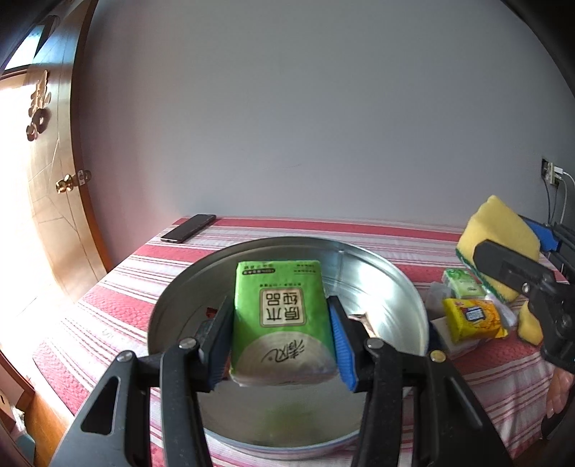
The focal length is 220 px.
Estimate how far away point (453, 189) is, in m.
0.445
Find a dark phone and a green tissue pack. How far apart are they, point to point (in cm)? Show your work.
Dark phone: at (192, 226), depth ≈ 53.4 cm
Green tissue pack: at (282, 341), depth ≈ 9.4 cm
Difference across the image ≈ 24.7 cm
Depth difference = 53.4 - 9.4 = 44.0 cm
Straight-line distance = sqrt(difference across the image^2 + depth difference^2) = sqrt(24.7^2 + 44.0^2) = 50.5 cm
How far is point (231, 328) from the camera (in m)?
0.102
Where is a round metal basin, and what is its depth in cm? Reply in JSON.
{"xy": [278, 422], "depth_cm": 14.4}
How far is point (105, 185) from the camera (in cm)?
63.6
